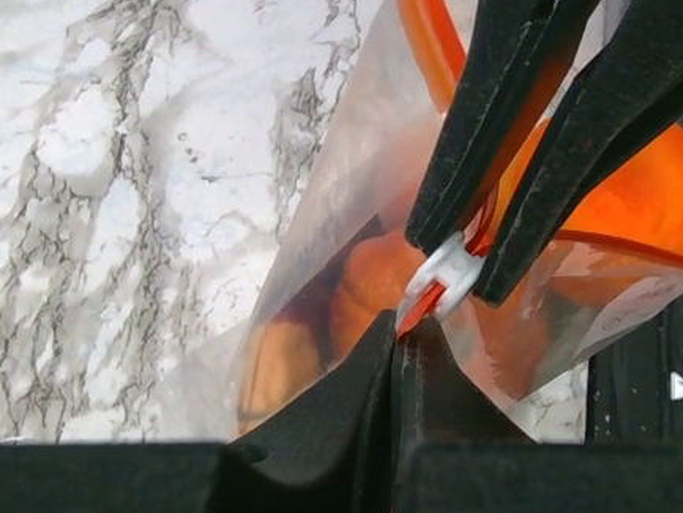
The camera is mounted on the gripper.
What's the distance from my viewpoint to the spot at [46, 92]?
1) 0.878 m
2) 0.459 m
2
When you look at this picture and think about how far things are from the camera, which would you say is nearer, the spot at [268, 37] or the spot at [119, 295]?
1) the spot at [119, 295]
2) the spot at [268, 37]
1
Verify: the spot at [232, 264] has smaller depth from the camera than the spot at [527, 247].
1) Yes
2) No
2
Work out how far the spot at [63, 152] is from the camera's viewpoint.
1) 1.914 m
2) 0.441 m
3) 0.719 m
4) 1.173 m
2
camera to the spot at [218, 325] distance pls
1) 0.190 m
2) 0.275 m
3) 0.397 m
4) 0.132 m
3
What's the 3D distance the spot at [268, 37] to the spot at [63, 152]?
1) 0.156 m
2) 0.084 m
1
